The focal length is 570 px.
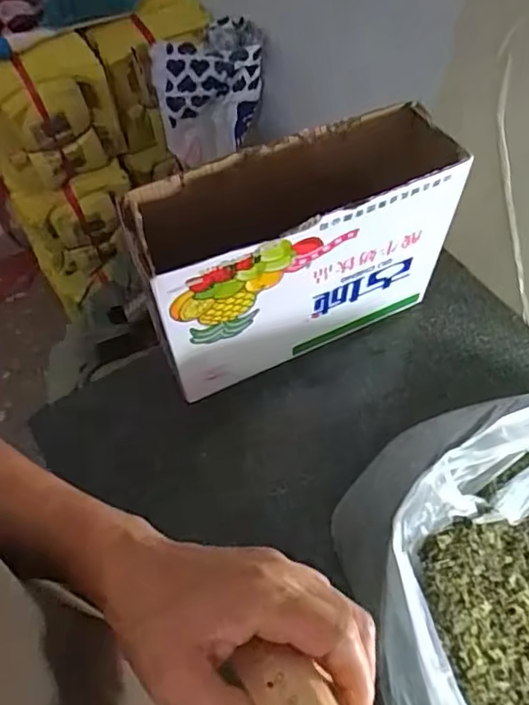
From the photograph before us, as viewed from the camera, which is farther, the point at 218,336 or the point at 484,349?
the point at 484,349

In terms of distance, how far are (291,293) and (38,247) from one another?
3.109 feet

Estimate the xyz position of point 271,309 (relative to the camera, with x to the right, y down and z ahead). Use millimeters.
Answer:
(8, -48, 618)

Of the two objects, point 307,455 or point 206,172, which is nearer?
point 206,172

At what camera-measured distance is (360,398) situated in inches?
28.52

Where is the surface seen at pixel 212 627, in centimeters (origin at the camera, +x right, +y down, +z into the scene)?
(-2.3, 12.4, 27.2)

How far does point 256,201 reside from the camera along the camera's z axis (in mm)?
604

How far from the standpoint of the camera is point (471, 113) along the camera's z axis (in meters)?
0.65

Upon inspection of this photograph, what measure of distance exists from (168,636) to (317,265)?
39.4cm

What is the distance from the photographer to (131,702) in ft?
1.02

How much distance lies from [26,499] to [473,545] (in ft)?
1.14

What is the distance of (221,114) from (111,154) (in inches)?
14.94

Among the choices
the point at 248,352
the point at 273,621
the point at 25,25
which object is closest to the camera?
the point at 273,621

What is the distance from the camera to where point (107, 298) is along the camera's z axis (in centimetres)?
123.5

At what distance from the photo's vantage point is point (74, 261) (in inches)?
54.88

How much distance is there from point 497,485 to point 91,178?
1039mm

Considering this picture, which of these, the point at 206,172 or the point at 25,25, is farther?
the point at 25,25

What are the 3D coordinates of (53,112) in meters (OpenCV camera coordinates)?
(-0.402, -0.460, 1.066)

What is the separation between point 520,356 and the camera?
72.5 centimetres

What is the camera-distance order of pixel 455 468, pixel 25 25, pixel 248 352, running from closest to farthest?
pixel 455 468
pixel 248 352
pixel 25 25

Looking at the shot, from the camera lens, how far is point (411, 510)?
1.546 feet

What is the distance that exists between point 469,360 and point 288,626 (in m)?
0.54

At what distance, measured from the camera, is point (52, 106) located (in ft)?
3.46
